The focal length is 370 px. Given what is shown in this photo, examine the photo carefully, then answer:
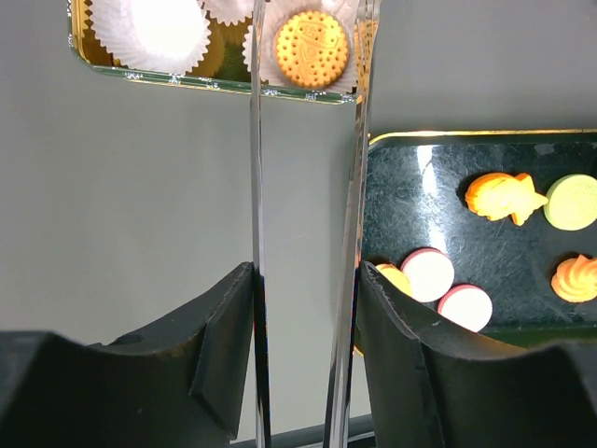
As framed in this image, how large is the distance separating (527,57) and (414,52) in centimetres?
8.4

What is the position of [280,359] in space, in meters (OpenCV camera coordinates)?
(-0.020, 0.118, 0.318)

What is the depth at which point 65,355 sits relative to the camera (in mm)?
39

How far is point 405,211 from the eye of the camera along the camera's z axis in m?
0.284

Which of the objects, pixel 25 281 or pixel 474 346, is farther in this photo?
pixel 25 281

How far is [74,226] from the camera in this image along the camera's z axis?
10.91 inches

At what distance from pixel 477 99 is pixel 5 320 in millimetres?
411

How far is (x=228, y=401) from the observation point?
3.87 inches

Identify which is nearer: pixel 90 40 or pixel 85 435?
pixel 85 435

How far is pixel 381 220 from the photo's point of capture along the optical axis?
28.5 cm

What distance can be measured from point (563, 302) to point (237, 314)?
1.053 feet

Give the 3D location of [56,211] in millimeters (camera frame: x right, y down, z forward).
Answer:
(-187, -10, 273)

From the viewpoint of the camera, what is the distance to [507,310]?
1.020ft

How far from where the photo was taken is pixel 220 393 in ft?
0.295

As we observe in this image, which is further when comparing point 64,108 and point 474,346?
point 64,108

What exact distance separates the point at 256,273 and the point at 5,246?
25.4cm

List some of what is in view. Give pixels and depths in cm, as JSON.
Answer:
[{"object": "unpacked cookies", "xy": [427, 273], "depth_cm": 28.9}, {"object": "round dotted biscuit", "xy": [311, 49], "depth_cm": 23.5}, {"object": "white paper cups", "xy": [154, 28], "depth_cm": 21.6}]

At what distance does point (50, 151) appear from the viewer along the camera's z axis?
0.859 feet
